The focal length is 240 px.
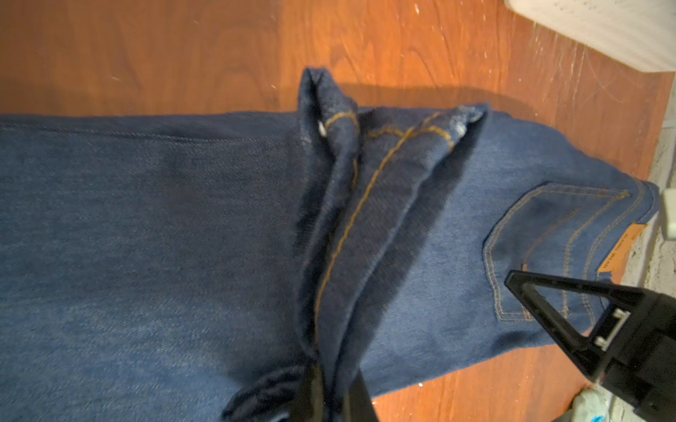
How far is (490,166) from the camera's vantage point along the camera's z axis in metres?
0.208

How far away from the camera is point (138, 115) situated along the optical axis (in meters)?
0.121

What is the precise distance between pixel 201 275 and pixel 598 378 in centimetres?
26.3

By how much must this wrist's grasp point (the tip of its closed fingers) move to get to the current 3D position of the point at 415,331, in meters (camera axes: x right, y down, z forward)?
(0.075, 0.043, 0.116)

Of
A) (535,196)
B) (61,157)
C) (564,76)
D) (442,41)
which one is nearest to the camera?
(61,157)

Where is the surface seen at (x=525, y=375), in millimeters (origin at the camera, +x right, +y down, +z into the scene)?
(276, 210, 337)

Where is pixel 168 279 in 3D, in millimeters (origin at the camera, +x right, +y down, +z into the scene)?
(-88, 31, 127)

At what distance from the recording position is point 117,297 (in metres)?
0.120

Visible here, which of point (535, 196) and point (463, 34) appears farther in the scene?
point (535, 196)

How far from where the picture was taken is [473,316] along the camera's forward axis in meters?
0.236

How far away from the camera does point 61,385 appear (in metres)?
0.116

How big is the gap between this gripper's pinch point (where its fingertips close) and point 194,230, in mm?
95

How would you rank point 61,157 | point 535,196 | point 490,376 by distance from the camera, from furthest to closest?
point 490,376, point 535,196, point 61,157

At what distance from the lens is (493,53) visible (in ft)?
0.700

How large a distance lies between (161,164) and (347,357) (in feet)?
0.409

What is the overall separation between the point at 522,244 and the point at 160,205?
1.029 feet

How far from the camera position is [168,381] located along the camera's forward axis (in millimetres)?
131

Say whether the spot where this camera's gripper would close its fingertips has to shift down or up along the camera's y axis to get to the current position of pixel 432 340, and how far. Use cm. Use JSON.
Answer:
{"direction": "down", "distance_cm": 5.7}

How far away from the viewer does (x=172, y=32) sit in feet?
0.402

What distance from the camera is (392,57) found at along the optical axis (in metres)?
0.174

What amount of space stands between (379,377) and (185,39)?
257 mm

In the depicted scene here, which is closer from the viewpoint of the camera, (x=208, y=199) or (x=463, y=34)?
(x=208, y=199)

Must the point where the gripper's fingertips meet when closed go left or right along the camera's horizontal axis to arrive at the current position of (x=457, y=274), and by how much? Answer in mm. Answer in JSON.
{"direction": "right", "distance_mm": 117}

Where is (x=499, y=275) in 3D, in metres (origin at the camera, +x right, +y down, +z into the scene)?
(0.169, 0.055, 0.239)

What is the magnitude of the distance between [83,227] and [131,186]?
2.7cm

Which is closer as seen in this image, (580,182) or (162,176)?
(162,176)

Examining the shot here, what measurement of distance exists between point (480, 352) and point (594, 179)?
22.6cm
